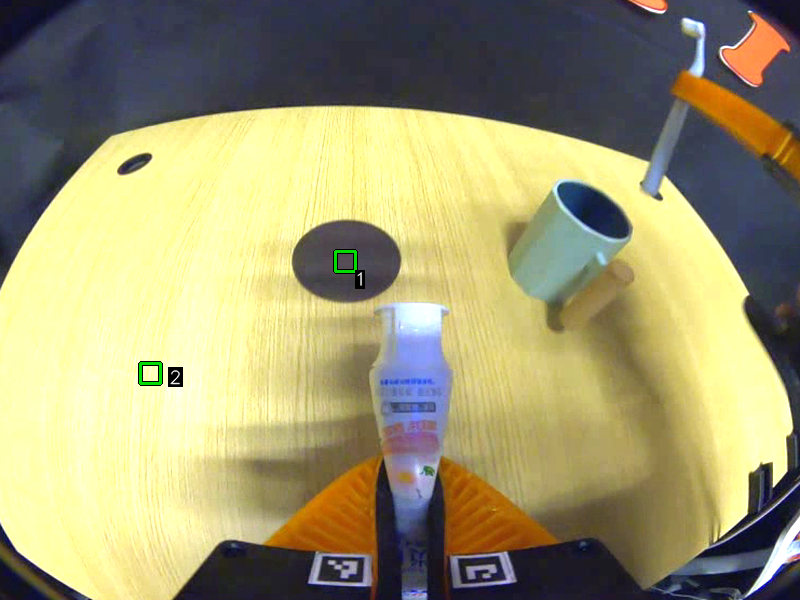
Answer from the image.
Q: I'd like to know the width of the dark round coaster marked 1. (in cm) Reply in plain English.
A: The width across the dark round coaster marked 1 works out to 8.9 centimeters.
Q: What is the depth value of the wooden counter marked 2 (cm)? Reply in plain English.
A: The estimated depth of the wooden counter marked 2 from the camera is 18.7 centimeters.
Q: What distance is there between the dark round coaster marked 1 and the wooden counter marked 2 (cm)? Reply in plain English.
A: The dark round coaster marked 1 and the wooden counter marked 2 sit about 18.1 centimeters from each other.
